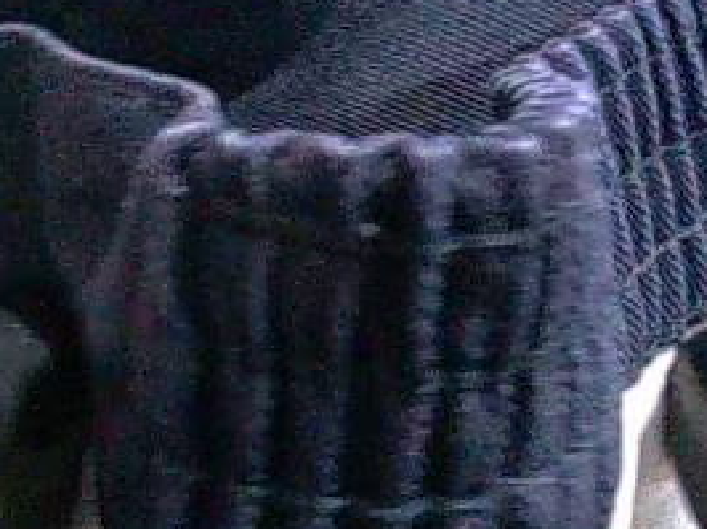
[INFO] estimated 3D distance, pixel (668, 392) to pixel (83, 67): 53 mm.
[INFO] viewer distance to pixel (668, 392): 90 mm.
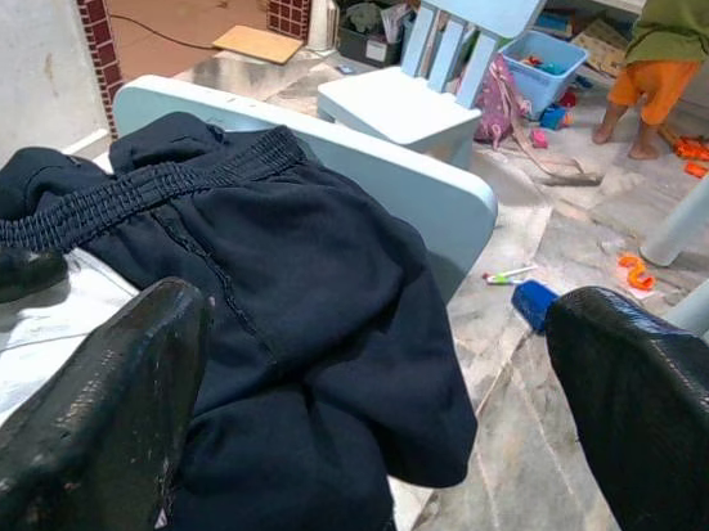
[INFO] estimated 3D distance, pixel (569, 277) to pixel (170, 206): 1031 mm.
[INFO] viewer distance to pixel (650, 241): 1189 mm.
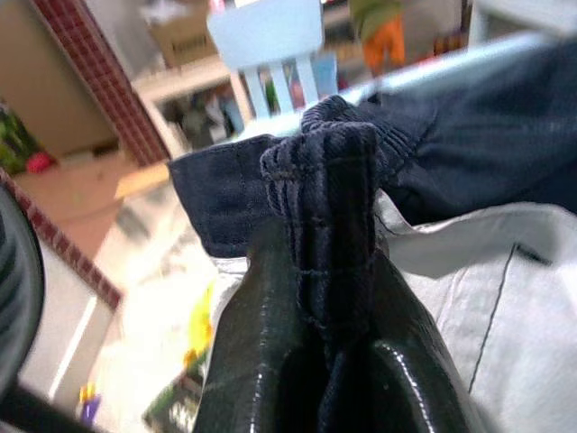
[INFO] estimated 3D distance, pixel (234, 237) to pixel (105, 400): 943 mm.
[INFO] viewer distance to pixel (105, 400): 845 mm.
